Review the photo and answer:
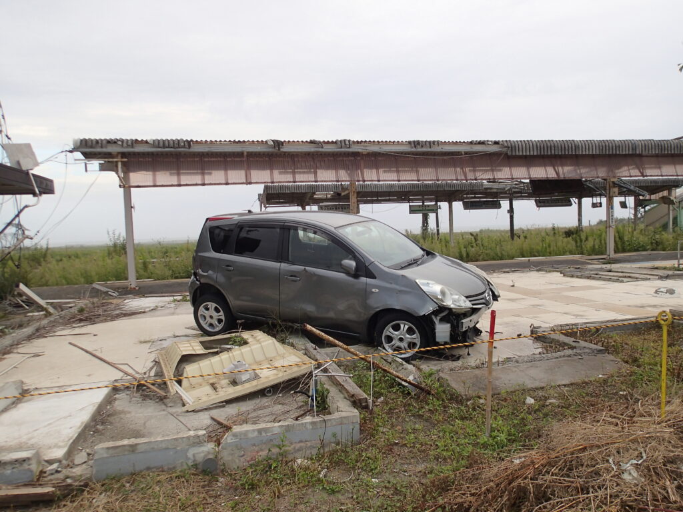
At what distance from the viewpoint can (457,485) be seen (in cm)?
278

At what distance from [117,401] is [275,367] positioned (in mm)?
1652

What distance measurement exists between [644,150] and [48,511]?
1964cm

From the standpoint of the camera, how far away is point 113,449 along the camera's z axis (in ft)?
10.4

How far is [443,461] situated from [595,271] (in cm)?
1165

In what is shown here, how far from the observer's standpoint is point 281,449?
334 cm

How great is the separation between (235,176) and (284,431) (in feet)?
36.9

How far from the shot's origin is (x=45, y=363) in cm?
599

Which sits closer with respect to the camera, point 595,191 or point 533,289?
point 533,289

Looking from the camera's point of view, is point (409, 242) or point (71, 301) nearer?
point (409, 242)

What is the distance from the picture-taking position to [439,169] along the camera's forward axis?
49.5ft

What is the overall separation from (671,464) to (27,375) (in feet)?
20.7

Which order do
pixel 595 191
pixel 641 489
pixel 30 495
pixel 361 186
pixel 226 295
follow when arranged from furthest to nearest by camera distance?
pixel 595 191 → pixel 361 186 → pixel 226 295 → pixel 30 495 → pixel 641 489

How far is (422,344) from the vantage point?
5211 millimetres

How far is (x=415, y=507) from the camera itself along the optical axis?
2717mm

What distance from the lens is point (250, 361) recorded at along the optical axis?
16.8 ft

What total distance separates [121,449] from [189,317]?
5.79m

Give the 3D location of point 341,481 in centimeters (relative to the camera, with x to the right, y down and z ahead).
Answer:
(0, 150, 306)

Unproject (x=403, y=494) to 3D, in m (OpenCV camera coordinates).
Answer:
(0.39, 1.49, 2.89)

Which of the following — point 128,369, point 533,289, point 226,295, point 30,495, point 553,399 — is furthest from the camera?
point 533,289

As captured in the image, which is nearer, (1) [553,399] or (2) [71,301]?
(1) [553,399]

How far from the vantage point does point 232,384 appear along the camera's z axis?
4.56m

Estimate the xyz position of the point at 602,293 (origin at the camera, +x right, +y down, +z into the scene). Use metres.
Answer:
(5.47, 0.79, 9.65)
